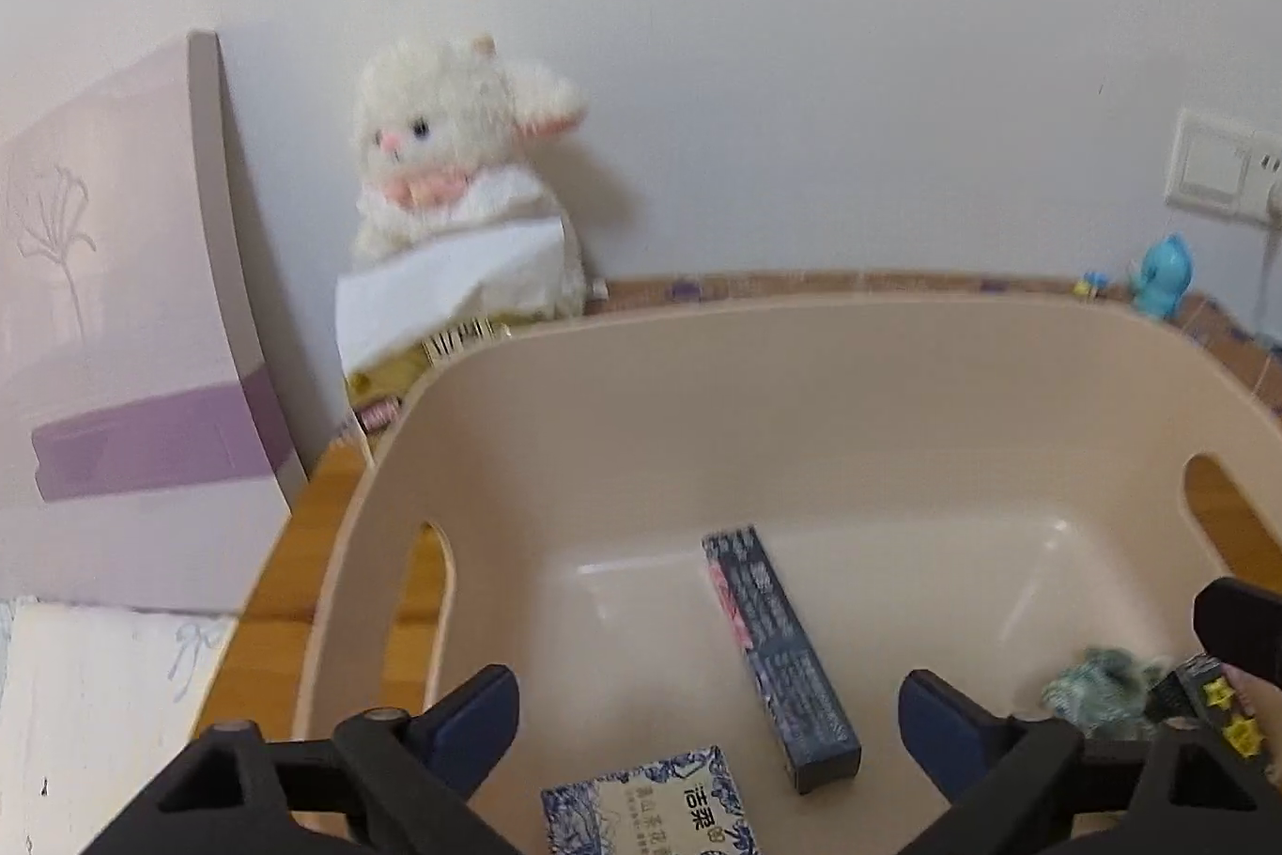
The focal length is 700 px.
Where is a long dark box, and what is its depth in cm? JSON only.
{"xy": [781, 659], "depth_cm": 24.8}
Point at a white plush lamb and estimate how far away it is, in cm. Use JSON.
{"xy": [457, 179], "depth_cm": 37.4}
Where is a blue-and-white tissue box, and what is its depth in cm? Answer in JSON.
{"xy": [655, 814], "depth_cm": 20.4}
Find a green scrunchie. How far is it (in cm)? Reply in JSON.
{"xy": [1101, 691], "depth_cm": 22.2}
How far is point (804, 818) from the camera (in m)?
0.224
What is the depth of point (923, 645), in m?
0.275
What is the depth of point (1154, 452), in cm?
25.5
